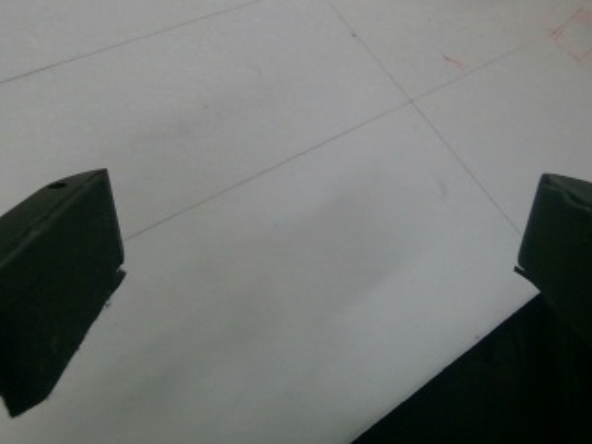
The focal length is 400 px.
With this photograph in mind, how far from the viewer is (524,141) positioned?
208 millimetres

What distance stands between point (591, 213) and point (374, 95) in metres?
0.15

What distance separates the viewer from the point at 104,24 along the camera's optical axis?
19.6cm

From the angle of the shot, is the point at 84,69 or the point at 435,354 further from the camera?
the point at 84,69

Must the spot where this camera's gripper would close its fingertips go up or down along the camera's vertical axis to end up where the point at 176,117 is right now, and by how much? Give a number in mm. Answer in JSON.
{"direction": "up", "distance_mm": 43}

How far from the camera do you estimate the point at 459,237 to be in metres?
0.18

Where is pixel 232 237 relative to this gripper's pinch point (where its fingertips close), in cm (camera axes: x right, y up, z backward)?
(-3.1, -1.1, -5.6)

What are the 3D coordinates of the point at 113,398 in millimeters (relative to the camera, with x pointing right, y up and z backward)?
(-62, -60, -136)

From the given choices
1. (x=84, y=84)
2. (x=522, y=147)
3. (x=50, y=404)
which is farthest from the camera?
(x=522, y=147)

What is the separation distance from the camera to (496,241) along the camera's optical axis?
0.599 ft

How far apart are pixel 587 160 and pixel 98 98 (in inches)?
9.66

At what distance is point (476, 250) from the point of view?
0.18m

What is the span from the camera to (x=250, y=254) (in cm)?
16.3

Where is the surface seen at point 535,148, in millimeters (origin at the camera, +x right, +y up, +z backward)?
(125, 38, -208)

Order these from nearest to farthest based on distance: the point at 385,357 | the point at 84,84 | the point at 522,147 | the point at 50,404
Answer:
the point at 50,404 < the point at 385,357 < the point at 84,84 < the point at 522,147

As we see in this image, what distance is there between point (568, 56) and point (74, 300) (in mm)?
287

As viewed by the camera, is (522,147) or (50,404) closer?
(50,404)

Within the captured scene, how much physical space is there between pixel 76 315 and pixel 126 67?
0.15 meters

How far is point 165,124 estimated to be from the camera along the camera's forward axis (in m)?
0.18

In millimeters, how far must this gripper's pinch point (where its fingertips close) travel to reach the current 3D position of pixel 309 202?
68

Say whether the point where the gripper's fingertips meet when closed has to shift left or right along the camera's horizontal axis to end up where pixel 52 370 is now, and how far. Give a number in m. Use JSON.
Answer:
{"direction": "left", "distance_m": 0.046}

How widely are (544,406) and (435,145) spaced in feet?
0.40

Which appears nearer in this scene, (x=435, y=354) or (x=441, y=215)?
(x=435, y=354)

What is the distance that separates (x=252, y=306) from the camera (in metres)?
0.15

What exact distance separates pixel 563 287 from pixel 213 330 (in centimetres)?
11.3

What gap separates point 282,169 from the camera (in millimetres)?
180

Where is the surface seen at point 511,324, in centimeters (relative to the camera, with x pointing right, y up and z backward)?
(9.0, -4.3, -16.7)
